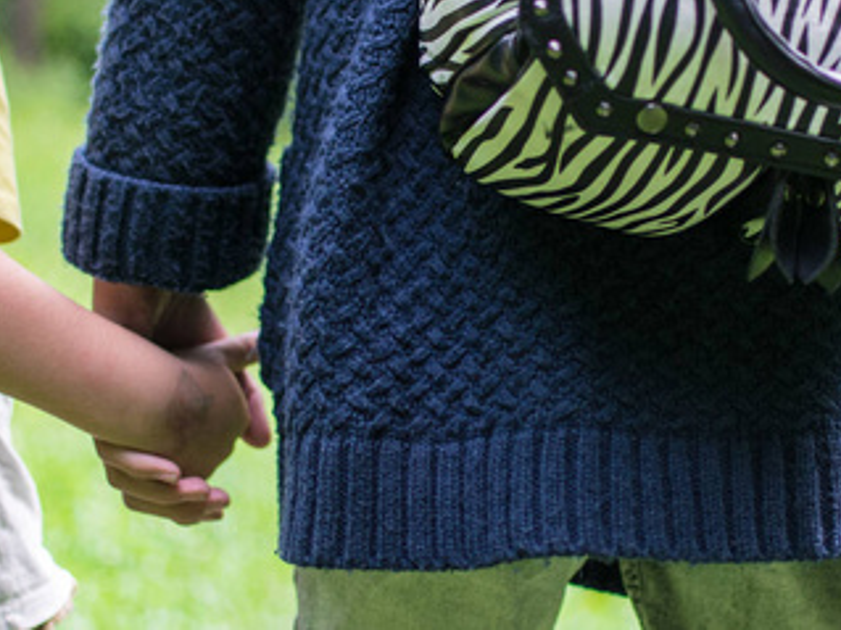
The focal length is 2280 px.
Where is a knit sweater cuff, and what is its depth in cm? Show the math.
Position in the image: (164, 230)
Endpoints: (64, 220), (264, 238)
Size in pixels = sqrt((264 - 64)^2 + (238 - 220)^2) = 201 px
Physical size: about 11.2 cm
Depth = focal length * physical size / size in pixels = 2280 * 11.2 / 201 = 127.0 cm
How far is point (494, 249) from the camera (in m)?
1.121
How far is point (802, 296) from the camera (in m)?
1.136
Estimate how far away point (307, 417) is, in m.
1.129
